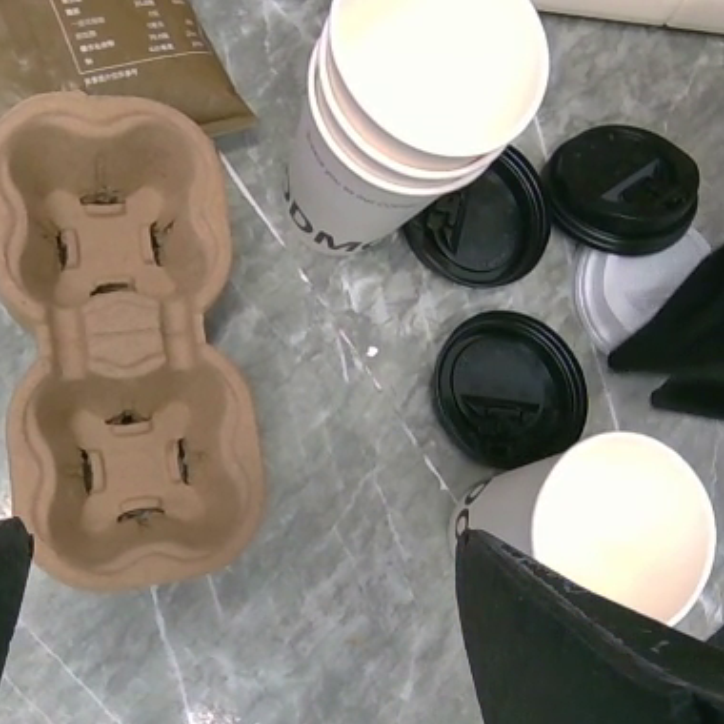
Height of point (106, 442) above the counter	2.9 centimeters
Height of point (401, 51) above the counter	14.3 centimeters
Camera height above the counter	38.6 centimeters
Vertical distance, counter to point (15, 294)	6.9 centimeters
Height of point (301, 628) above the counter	0.0 centimeters
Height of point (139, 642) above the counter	0.0 centimeters
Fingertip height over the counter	23.8 centimeters
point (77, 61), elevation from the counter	3.9 centimeters
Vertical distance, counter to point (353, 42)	14.2 centimeters
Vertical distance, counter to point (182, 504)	3.0 centimeters
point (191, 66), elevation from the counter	3.1 centimeters
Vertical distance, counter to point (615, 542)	10.0 centimeters
